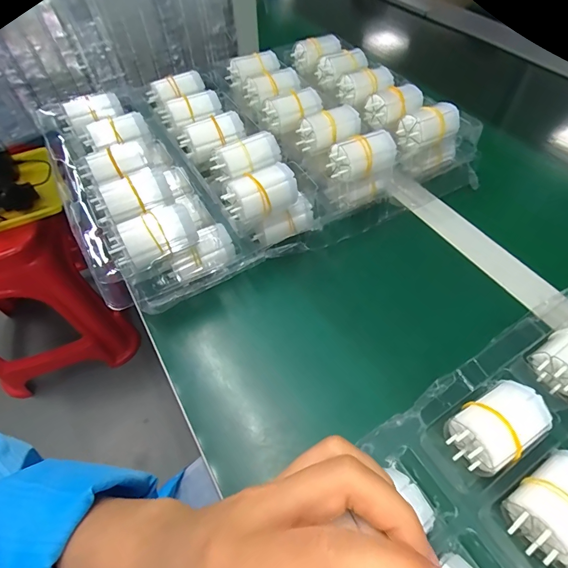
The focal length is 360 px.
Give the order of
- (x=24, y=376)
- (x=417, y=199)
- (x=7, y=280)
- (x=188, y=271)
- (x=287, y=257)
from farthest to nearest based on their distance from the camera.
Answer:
1. (x=24, y=376)
2. (x=7, y=280)
3. (x=417, y=199)
4. (x=287, y=257)
5. (x=188, y=271)

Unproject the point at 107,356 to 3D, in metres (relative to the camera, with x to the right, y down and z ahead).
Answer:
(-0.426, 0.176, 0.868)

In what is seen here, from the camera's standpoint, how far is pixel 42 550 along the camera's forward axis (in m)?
0.189

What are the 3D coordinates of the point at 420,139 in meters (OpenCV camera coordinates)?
(0.136, -0.144, 0.357)

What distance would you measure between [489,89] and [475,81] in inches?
1.75

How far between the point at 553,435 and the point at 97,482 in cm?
29.2

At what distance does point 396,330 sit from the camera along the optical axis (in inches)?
12.18

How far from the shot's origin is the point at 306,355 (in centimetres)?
29.1

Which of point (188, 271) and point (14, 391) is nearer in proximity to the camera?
point (188, 271)

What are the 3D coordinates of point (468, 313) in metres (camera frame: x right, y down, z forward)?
(0.163, 0.026, 0.316)

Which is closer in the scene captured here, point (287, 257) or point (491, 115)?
point (287, 257)

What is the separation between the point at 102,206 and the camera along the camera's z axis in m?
0.290

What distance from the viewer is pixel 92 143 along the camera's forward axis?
34.8cm

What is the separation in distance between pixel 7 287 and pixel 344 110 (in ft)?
2.135

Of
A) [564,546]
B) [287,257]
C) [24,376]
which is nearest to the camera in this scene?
[564,546]

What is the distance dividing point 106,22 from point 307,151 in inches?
12.03

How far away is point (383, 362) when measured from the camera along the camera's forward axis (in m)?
0.293

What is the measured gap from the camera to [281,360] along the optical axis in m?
0.288

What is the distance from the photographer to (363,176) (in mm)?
340

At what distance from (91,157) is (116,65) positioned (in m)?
0.220

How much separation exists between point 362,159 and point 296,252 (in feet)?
0.343

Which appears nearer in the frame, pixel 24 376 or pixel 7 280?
pixel 7 280

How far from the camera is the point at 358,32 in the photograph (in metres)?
2.048
